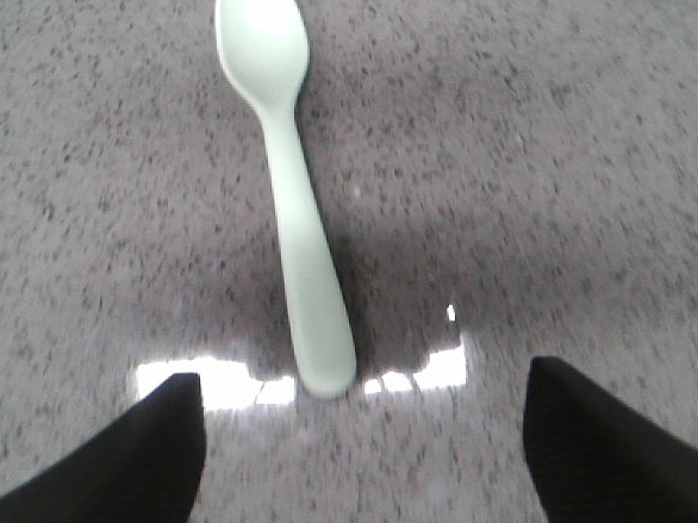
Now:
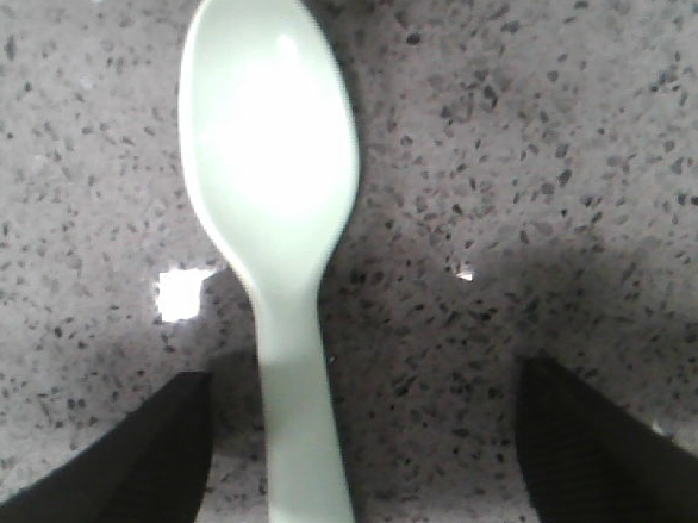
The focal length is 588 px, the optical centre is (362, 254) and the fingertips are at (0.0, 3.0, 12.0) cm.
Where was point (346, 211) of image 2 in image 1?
[304, 63]
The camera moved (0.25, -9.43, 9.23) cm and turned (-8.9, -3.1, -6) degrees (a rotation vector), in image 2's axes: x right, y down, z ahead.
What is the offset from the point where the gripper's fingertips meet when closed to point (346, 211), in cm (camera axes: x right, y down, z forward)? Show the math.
In image 1: (304, 63)
Lens distortion: small
With the camera's turn undone = (304, 63) rotated by (8.9, 3.1, 6) degrees = (360, -47)
Shift in y = -47 - 211 = -258 px
Pixels from centre = -47 - 254 = -301 px
Depth = (focal length × move down - pixels from centre × move ahead) / shift = (588 × (-9.43) - (-301) × 9.23) / (-258) = (-5544.84 - (-2778.23)) / (-258) = -2766.61 / (-258) = 10.7 cm
Right of the camera = (x - centre x) × depth / focal length = (346 - 362) × 10.7 / 588 = -0.3 cm
Down from the camera = (y - centre y) × depth / focal length = (211 - 254) × 10.7 / 588 = -0.8 cm
Offset = (right, down, depth) - fingertips = (-0.3, -0.8, 10.7) - (0.0, 3.0, 12.0) = (-0.3, -3.8, -1.3) cm
Between the fingers? no
